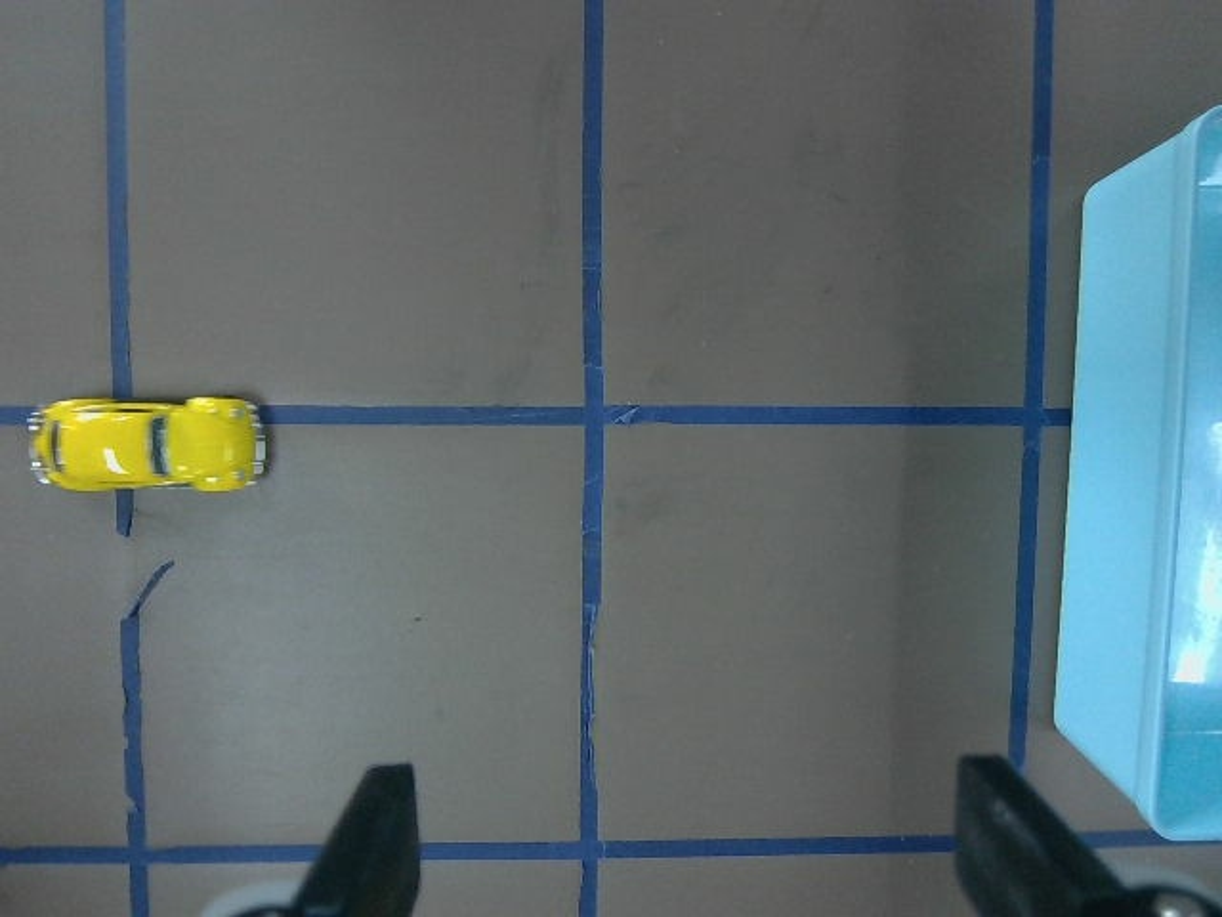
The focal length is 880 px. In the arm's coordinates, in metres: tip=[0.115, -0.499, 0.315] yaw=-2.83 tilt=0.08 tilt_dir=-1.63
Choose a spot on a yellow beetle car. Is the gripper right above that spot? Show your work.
Yellow beetle car: pixel (90, 444)
Spot straight below the gripper: (622, 558)
Gap right in the image ~ -0.267 m
Gap up in the image ~ 0.065 m
Image right, in the arm's axes = (cos(yaw), sin(yaw)) = (cos(-2.83), sin(-2.83)) = (-0.952, -0.307)
Image up, in the arm's axes = (-sin(yaw), cos(yaw)) = (0.307, -0.952)
Move = gap right * image right + gap up * image up = -0.267 * (-0.952, -0.307) + 0.065 * (0.307, -0.952) = (0.274, 0.020) m
Target = tip + move = (0.115, -0.499) + (0.274, 0.020) = (0.389, -0.479) m
Distance to move = sqrt(0.274**2 + 0.020**2) = 0.275 m
Lined up (within 0.02 m)? 0.275 >= 0.02, so no
